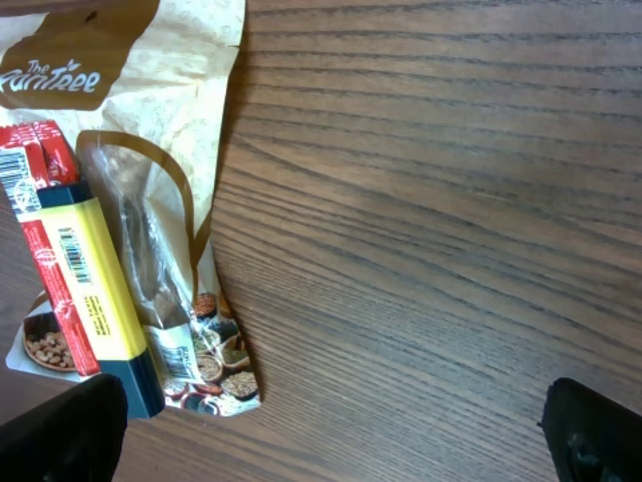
depth from camera for pixel (x=336, y=263)
A. 51.9 centimetres
B. 32.0 centimetres
C. 84.1 centimetres
D. 19.8 centimetres
=> D
how far apart pixel (x=277, y=103) and the pouch at (x=169, y=109)
A. 4.4 centimetres
B. 3.0 centimetres
=> A
What's the camera's distance to the pouch at (x=169, y=109)?
A. 4.4 centimetres
B. 8.8 centimetres
C. 17.7 centimetres
=> C
What distance separates pixel (x=633, y=301) from the camera?
A. 8.9 centimetres
B. 14.8 centimetres
=> B
Pixel (x=417, y=312): more than 10 centimetres from the lens or not?
A. No
B. Yes
=> B
How far from the camera would you say pixel (x=78, y=198) is?
A. 26.5 centimetres
B. 38.0 centimetres
C. 54.6 centimetres
D. 18.5 centimetres
=> D
Please report the distance between the lens and pixel (x=274, y=391).
A. 6.6 centimetres
B. 12.6 centimetres
C. 24.0 centimetres
D. 3.5 centimetres
=> C
